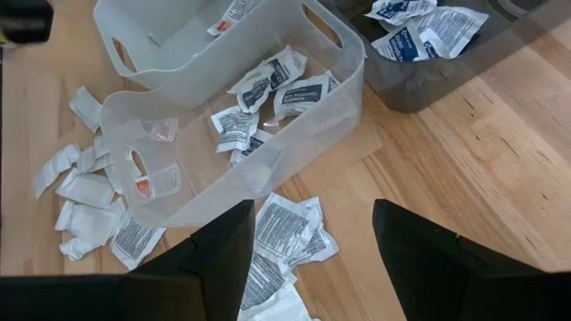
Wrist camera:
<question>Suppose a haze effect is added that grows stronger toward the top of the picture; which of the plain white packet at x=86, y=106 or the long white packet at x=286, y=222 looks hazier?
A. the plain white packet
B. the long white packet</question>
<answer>A.</answer>
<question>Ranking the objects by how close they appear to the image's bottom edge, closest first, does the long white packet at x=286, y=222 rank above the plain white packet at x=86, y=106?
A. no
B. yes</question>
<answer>B.</answer>
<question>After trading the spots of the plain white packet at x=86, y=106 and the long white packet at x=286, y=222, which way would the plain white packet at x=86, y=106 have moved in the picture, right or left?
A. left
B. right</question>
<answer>B.</answer>
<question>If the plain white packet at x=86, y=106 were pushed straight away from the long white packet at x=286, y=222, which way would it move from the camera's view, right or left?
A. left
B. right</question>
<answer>A.</answer>
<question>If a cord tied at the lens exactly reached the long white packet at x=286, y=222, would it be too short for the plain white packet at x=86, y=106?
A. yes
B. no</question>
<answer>A.</answer>
